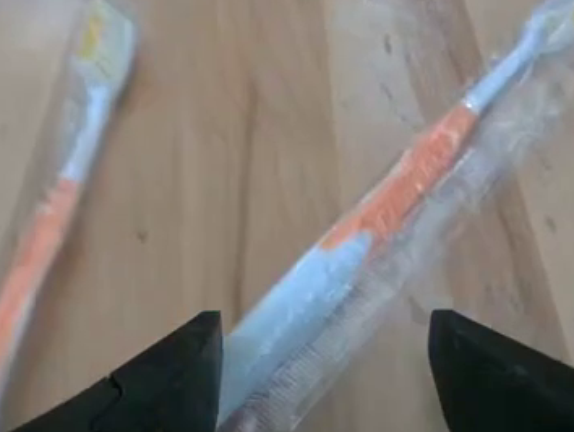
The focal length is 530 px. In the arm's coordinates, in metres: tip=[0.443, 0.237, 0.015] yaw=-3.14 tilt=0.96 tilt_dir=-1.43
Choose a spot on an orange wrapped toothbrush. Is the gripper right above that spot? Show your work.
Orange wrapped toothbrush: pixel (402, 213)
Going straight down, the gripper lands at: (329, 349)
Gap right in the picture ~ 0.020 m
Gap up in the picture ~ 0.034 m
Picture right, in the arm's axes = (cos(yaw), sin(yaw)) = (cos(-3.14), sin(-3.14)) = (-1.000, -0.002)
Picture up, in the arm's axes = (-sin(yaw), cos(yaw)) = (0.002, -1.000)
Move = gap right * picture right + gap up * picture up = 0.020 * (-1.000, -0.002) + 0.034 * (0.002, -1.000) = (-0.020, -0.034) m
Goal = tip + move = (0.443, 0.237) + (-0.020, -0.034) = (0.423, 0.203) m
Length of the move = sqrt((-0.020)**2 + (-0.034)**2) = 0.039 m
Lined up (within 0.02 m)? 0.039 >= 0.02, so no
